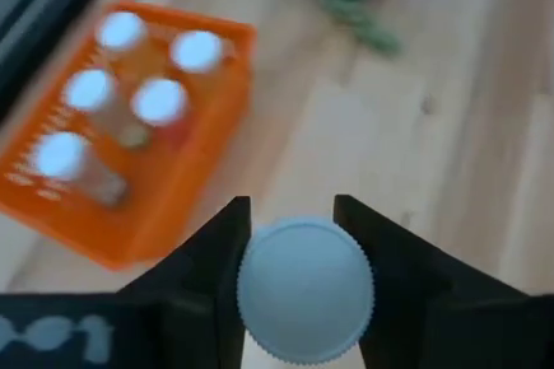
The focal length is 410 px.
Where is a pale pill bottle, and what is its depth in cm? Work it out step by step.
Pixel: (69, 164)
Edge pixels: (72, 186), (91, 148)
Size in pixels = √((91 − 72)² + (186 − 148)²) = 42 px
Real size ≈ 2.2 cm
Distance = focal length × real size / size in pixels = 410 × 2.2 / 42 = 21.5 cm
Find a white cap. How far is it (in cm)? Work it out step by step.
Pixel: (196, 48)
Edge pixels: (171, 51), (222, 51)
Size in pixels = 222 − 171 = 51 px
Real size ≈ 3.0 cm
Distance = focal length × real size / size in pixels = 410 × 3.0 / 51 = 24.1 cm
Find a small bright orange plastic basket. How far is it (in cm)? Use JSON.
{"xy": [150, 164], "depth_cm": 27.4}
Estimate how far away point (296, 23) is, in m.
0.31
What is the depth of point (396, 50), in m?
0.28
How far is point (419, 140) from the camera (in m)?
0.25
